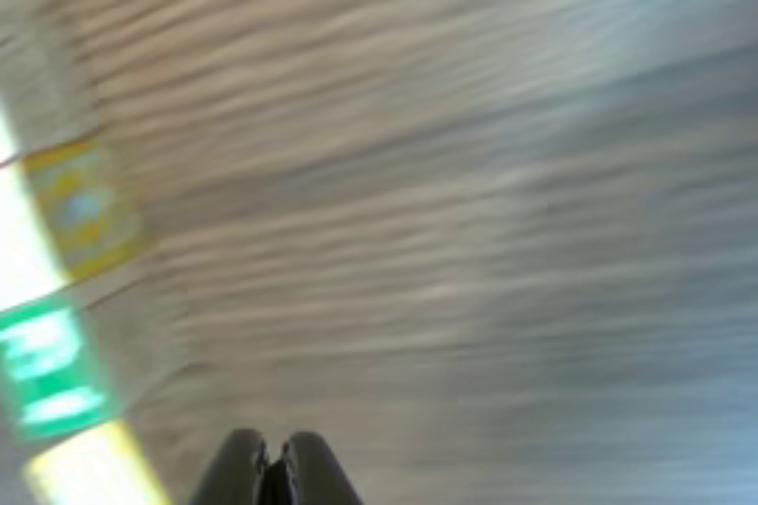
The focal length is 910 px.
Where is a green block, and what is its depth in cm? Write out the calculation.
Location: (43, 366)
Endpoints: (18, 311), (69, 429)
Size in the image = √((69 - 18)² + (429 - 311)²) = 129 px
Actual size ≈ 2.9 cm
Distance from the camera = focal length × actual size / size in the image = 910 × 2.9 / 129 = 20.5 cm
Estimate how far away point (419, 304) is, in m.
0.183
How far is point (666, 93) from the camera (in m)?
0.150
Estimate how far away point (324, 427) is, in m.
0.203
